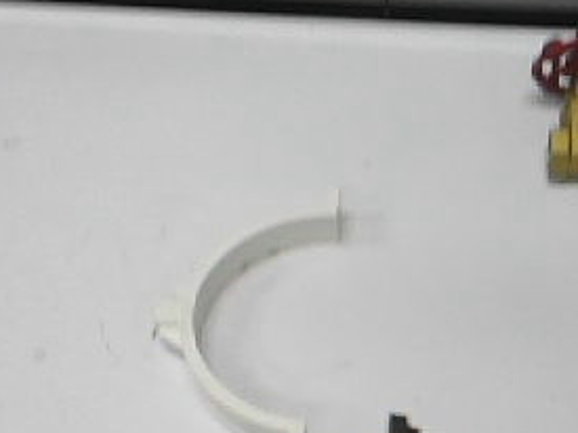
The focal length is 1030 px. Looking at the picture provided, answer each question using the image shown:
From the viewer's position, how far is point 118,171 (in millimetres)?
528

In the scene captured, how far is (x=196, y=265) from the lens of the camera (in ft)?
1.580

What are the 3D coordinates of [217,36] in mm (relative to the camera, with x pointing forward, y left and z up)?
(599, 40, 101)

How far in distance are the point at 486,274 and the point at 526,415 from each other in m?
0.076

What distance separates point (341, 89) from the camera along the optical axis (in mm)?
560

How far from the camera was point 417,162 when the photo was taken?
20.36 inches

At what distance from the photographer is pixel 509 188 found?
501 mm

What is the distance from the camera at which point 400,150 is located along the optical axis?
0.525 m

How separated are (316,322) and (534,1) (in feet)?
0.807

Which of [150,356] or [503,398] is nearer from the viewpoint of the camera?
[503,398]

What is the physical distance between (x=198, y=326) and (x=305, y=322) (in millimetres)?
47

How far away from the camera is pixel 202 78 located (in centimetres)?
57.4

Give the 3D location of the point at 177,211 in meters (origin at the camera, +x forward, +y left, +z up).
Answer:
(0.507, 0.054, 0.002)

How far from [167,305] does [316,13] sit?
0.229 meters

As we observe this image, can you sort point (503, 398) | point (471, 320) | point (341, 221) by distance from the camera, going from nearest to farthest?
point (503, 398) < point (471, 320) < point (341, 221)

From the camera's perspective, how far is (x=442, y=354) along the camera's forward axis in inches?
17.21

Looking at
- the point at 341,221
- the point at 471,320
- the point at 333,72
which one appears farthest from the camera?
the point at 333,72

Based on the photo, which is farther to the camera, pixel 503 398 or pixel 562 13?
pixel 562 13

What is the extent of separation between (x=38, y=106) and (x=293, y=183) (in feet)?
0.490

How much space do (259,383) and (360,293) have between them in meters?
0.064

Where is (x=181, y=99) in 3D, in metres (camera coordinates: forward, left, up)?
(0.563, 0.057, 0.062)

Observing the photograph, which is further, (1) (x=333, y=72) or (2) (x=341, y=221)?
(1) (x=333, y=72)

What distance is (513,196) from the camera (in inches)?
19.55
